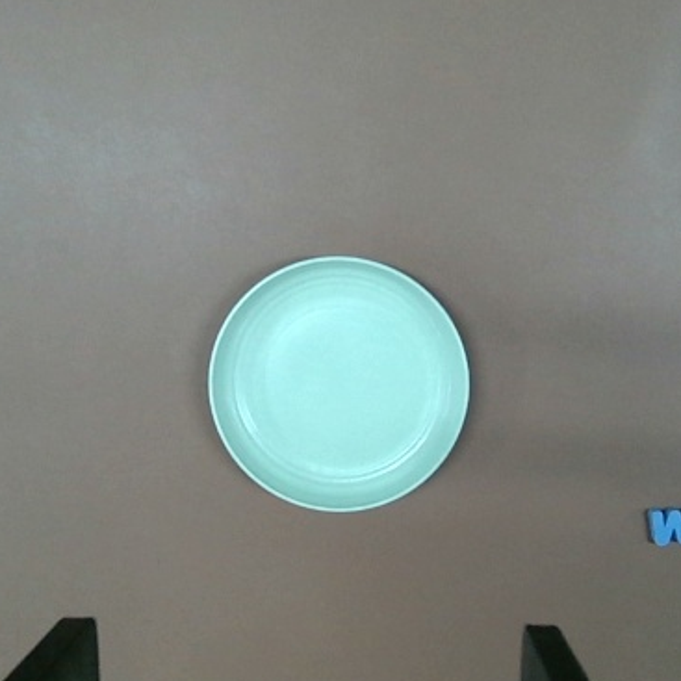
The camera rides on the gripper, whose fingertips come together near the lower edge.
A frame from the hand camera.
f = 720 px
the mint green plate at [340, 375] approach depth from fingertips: 41.2cm.
